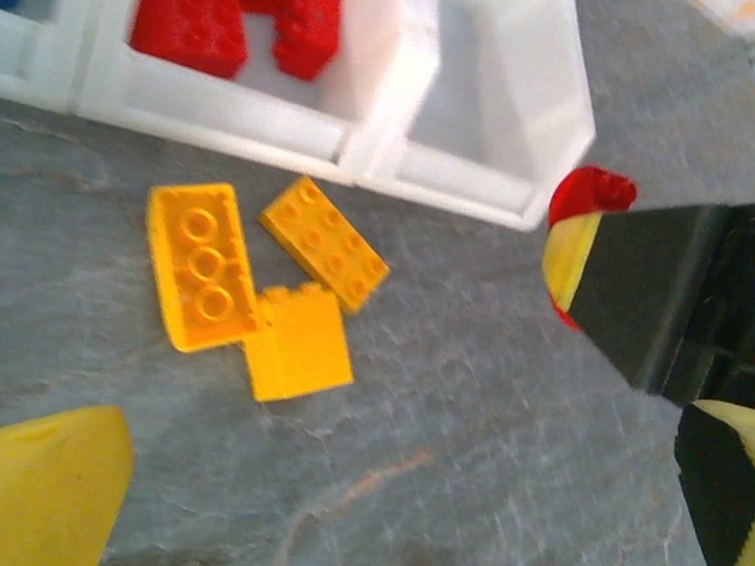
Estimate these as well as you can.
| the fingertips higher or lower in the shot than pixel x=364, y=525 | higher |
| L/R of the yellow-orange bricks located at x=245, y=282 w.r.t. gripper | left |
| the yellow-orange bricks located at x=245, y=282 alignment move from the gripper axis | 63mm left / 47mm down |
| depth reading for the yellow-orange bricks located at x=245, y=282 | 227mm |
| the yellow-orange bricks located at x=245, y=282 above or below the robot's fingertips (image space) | above |
